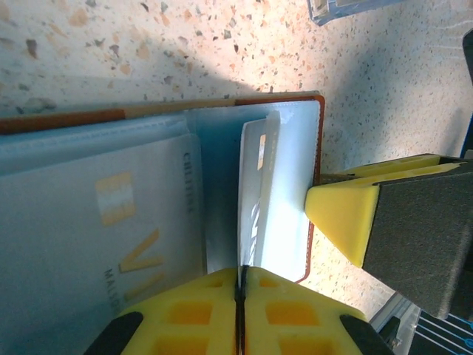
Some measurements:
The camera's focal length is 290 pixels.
Depth to the pale grey credit card at (255,186), please. I need it in cm. Digits only. -> 10.5
Would the tool's pointing direction hit within 4 cm of the pale grey credit card at (255,186)? -> yes
